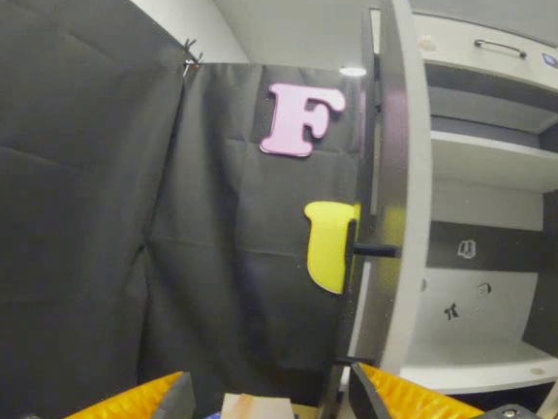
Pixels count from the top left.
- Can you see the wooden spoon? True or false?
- False.
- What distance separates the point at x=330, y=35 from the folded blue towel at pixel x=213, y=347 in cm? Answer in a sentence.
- I can't find the folded blue towel in this picture.
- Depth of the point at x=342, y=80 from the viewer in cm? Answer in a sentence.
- From the viewpoint of this photo, the point at x=342, y=80 is 117.0 cm away.
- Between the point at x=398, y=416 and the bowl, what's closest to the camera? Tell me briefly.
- The camera can't see the bowl from here.
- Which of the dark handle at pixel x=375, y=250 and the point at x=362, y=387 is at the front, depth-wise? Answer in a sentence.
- Of the dark handle at pixel x=375, y=250 and the point at x=362, y=387, the shallower in depth is the point at x=362, y=387.
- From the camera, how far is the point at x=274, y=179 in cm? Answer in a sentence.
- Relative to the camera, the point at x=274, y=179 sits at a depth of 106.1 cm.
